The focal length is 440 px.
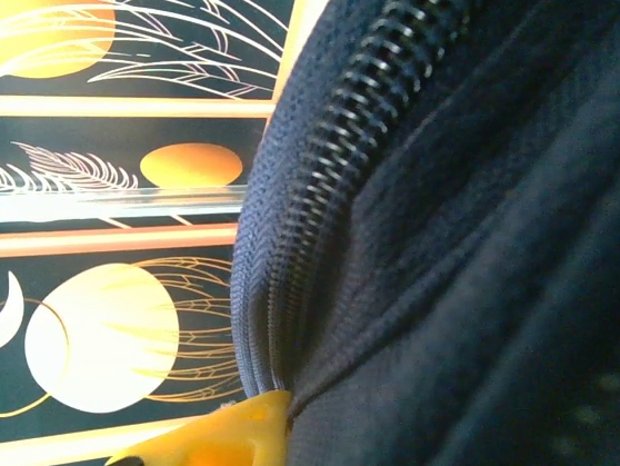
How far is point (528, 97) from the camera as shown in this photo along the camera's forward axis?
0.07 m

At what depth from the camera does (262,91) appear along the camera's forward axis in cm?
62.1

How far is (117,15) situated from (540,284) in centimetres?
53.5

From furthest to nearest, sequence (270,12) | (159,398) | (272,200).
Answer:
(159,398), (270,12), (272,200)

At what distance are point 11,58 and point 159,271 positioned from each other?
0.41 m

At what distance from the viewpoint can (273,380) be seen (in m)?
0.11

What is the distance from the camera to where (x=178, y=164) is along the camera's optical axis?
75.7cm

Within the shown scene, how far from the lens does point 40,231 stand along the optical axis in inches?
30.70

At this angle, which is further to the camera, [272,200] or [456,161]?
[272,200]

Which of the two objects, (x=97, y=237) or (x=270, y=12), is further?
(x=97, y=237)

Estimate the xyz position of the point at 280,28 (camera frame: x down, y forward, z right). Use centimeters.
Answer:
(-24.1, 52.3, -3.5)

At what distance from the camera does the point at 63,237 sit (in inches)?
30.74

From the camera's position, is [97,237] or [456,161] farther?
[97,237]

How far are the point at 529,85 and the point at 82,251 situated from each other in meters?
0.84

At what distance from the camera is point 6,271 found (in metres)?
0.74

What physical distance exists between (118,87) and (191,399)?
0.50 m

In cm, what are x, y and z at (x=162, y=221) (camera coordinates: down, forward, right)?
(-2.1, 83.4, -28.3)

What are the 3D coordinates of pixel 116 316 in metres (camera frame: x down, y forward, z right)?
(0.146, 0.752, -0.341)

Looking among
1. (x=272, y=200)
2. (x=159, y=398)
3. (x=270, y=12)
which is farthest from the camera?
(x=159, y=398)

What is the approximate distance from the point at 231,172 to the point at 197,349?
1.067 ft

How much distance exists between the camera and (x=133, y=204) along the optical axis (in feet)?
2.71

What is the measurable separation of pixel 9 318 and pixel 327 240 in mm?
812

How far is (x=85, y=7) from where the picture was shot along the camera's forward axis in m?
0.46
